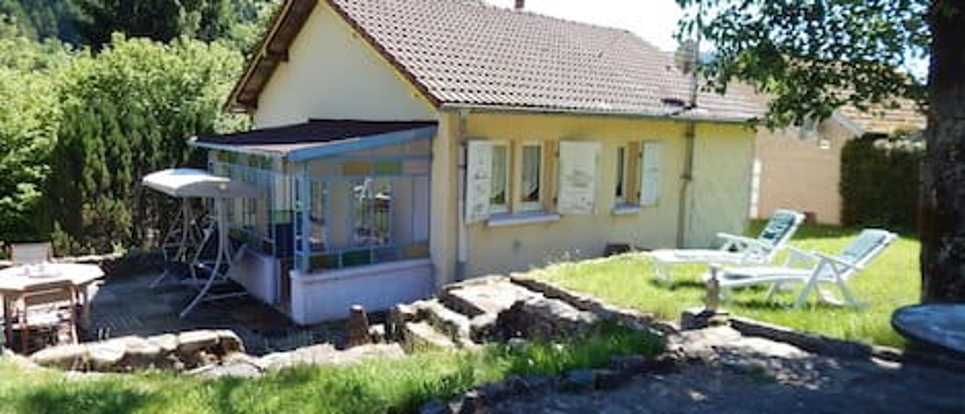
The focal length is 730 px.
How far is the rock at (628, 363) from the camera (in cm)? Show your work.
Opposite edges: (609, 366), (646, 366)
Actual size ≈ 31.3 cm
Apparent size = 646 - 609 = 37 px
Distance = focal length × actual size / apparent size = 730 × 31.3 / 37 = 617.5 cm
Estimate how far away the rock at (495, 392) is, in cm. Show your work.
Opposite edges: (479, 392), (512, 390)
Actual size ≈ 24.3 cm
Apparent size = √((512 - 479)² + (392 - 390)²) = 33 px
Distance = focal length × actual size / apparent size = 730 × 24.3 / 33 = 537.5 cm
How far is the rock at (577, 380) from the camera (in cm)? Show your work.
Opposite edges: (563, 381), (596, 377)
Actual size ≈ 25.8 cm
Apparent size = √((596 - 563)² + (381 - 377)²) = 33 px
Distance = focal length × actual size / apparent size = 730 × 25.8 / 33 = 570.7 cm
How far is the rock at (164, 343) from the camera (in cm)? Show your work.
Opposite edges: (148, 341), (177, 337)
Actual size ≈ 34.6 cm
Apparent size = √((177 - 148)² + (341 - 337)²) = 29 px
Distance = focal length × actual size / apparent size = 730 × 34.6 / 29 = 871.0 cm
